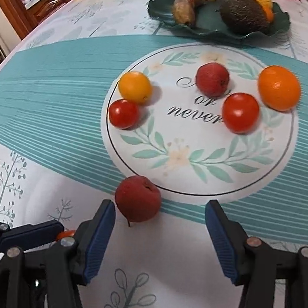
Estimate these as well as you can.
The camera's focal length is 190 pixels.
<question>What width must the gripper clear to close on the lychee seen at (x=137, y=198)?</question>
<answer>Approx. 3.0 centimetres</answer>
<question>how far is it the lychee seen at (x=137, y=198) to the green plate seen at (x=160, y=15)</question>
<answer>Approx. 27.7 centimetres</answer>
